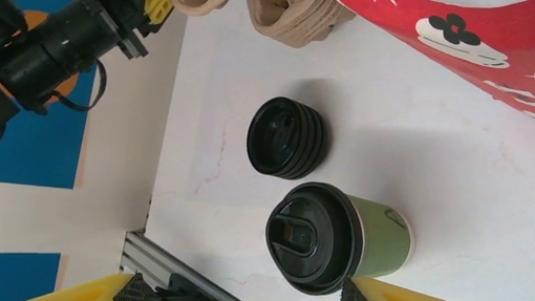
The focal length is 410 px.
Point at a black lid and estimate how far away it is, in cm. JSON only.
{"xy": [315, 235], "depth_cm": 31.3}
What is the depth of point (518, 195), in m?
0.316
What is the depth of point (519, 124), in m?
0.323
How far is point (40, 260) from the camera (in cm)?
75.8
